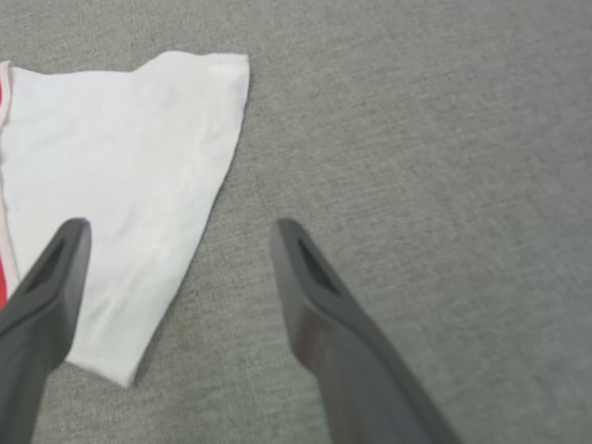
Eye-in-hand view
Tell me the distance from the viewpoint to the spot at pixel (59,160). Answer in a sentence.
That's 178 millimetres.

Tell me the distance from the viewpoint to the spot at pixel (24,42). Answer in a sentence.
That's 221 millimetres.

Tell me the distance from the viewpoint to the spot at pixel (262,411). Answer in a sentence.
That's 141 millimetres.

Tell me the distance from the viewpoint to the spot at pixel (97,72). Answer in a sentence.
That's 205 millimetres.

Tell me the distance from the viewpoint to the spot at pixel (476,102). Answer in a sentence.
That's 193 millimetres.

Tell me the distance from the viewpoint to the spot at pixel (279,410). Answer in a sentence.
That's 142 millimetres.

